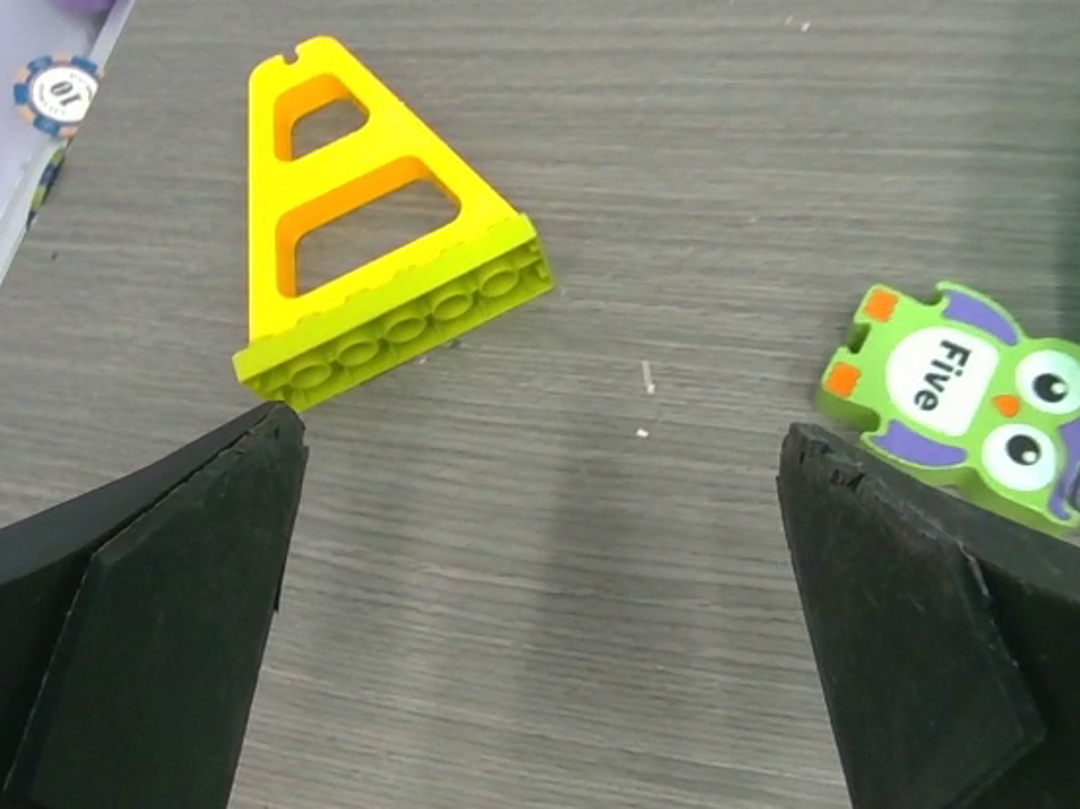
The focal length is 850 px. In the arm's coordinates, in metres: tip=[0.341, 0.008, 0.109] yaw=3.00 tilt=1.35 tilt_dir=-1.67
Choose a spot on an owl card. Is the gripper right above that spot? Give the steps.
Owl card: at (976, 401)
Going straight down, the gripper lands at: (604, 565)
Error right in the image ≈ 0.099 m
Error up in the image ≈ 0.034 m
Image right, in the arm's axes = (cos(yaw), sin(yaw)) = (cos(3.00), sin(3.00)) = (-0.990, 0.141)
Image up, in the arm's axes = (-sin(yaw), cos(yaw)) = (-0.141, -0.990)
Move = error right × image right + error up × image up = 0.099 × (-0.990, 0.141) + 0.034 × (-0.141, -0.990) = (-0.103, -0.020) m
New position = tip + move = (0.341, 0.008) + (-0.103, -0.020) = (0.238, -0.012) m
Distance to move = √((-0.103)² + (-0.020)²) = 0.105 m
Lined up (within 0.02 m)? 0.105 ≥ 0.02, so no
